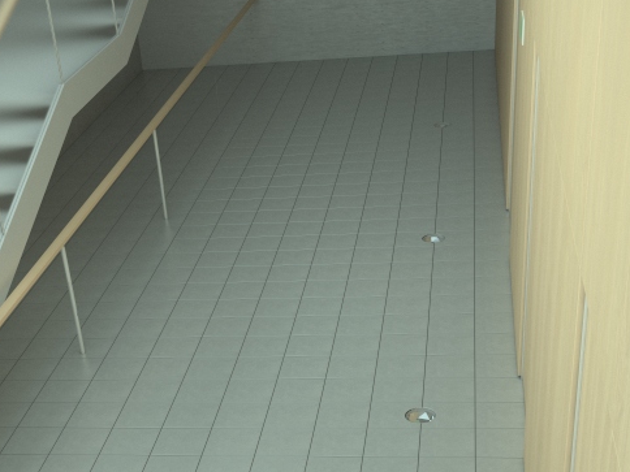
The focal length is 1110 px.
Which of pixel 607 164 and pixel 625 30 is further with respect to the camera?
pixel 607 164

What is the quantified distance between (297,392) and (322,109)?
21.9ft

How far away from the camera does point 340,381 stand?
7.27m

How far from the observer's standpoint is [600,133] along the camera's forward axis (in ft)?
10.4

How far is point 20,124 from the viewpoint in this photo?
24.2 feet

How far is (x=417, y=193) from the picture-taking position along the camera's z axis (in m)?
10.6

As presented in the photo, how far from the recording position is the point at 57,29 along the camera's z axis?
8199mm

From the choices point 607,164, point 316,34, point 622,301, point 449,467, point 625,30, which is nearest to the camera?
point 622,301

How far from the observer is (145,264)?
9421mm

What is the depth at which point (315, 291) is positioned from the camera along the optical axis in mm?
8653

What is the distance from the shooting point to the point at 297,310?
27.4 ft

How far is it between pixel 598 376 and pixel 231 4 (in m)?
12.9

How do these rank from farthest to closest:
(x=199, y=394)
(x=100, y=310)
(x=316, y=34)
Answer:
(x=316, y=34), (x=100, y=310), (x=199, y=394)

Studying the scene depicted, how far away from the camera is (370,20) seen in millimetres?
15468

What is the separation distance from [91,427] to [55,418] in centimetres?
31

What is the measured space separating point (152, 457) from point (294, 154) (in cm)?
586

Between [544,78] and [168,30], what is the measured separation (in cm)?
1090

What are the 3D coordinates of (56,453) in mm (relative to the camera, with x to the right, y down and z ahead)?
(-1587, 1307, 6638)

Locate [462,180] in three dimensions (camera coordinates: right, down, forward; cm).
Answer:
(136, -47, 1080)

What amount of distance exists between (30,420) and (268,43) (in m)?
9.47

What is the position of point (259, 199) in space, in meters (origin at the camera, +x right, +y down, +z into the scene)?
(-0.52, -0.31, 10.72)

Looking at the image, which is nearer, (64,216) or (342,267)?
(342,267)

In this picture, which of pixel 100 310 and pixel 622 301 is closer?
pixel 622 301
